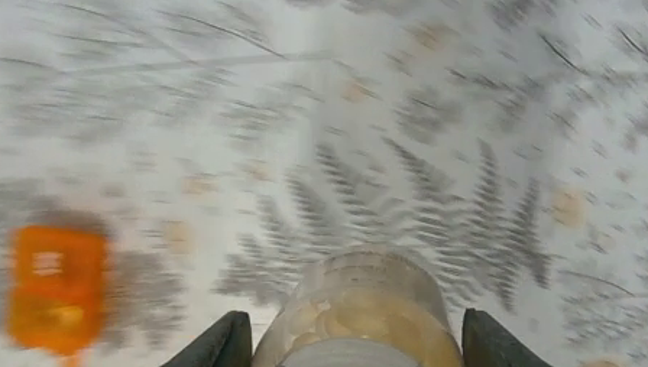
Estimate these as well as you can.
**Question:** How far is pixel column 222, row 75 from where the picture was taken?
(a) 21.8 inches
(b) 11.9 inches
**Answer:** (b) 11.9 inches

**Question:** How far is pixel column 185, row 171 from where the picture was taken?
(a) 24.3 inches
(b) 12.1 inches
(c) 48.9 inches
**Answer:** (b) 12.1 inches

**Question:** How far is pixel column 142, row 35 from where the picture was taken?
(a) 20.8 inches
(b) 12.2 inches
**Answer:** (b) 12.2 inches

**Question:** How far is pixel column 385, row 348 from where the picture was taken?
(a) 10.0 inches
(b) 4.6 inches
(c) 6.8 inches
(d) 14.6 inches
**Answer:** (b) 4.6 inches

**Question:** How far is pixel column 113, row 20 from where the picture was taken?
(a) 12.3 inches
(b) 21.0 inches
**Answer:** (a) 12.3 inches

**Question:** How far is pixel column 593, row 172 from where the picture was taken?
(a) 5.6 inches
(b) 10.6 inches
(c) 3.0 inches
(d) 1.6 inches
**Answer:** (b) 10.6 inches

